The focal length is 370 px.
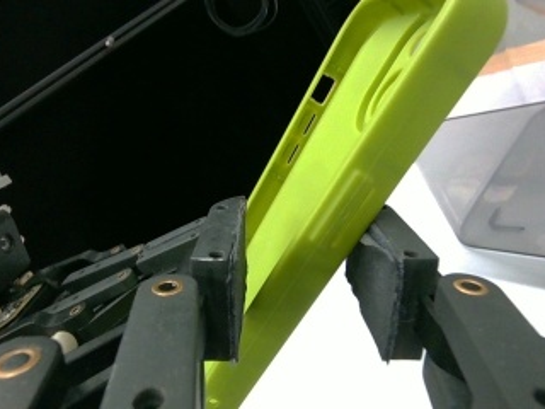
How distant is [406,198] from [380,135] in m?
0.267

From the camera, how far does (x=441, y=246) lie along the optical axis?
256mm

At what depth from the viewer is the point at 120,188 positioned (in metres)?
1.085

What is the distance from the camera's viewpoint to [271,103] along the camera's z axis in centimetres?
142.5

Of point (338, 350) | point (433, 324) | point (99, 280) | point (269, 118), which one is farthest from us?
point (269, 118)

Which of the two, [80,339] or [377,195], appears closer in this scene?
[377,195]

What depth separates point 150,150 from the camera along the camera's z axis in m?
1.136

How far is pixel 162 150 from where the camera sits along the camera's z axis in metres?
1.161

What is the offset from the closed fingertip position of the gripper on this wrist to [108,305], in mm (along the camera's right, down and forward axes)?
(-73, 34, 34)

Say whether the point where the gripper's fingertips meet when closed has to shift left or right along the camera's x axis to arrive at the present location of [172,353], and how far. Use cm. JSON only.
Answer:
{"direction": "left", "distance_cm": 2.1}

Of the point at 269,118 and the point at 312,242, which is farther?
the point at 269,118

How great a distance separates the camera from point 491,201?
200 millimetres

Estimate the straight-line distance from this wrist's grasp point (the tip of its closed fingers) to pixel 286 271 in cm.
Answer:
2.8

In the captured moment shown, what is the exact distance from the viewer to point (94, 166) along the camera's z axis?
3.402ft

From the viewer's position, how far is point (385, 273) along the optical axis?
0.240 feet

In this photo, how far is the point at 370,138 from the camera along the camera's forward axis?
0.075 meters

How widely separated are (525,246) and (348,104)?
0.140 meters

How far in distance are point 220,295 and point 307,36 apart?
1.497m

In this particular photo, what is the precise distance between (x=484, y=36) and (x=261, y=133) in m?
1.366

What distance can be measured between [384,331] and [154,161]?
3.770 ft

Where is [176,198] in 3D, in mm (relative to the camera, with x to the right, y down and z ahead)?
(-313, -20, 1203)

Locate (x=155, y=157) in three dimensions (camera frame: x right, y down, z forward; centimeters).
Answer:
(-36.4, -14.6, 114.8)

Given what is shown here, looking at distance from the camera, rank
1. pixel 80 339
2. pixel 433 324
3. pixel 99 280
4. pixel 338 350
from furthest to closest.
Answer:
pixel 338 350
pixel 99 280
pixel 80 339
pixel 433 324

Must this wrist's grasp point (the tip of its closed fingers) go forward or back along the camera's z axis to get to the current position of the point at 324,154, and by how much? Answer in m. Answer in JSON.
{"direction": "forward", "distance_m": 0.036}

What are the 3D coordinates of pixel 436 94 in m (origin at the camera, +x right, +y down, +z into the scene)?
(0.032, -0.021, 0.072)

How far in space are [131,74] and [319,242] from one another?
3.809ft

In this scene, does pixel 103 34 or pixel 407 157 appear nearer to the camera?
pixel 407 157
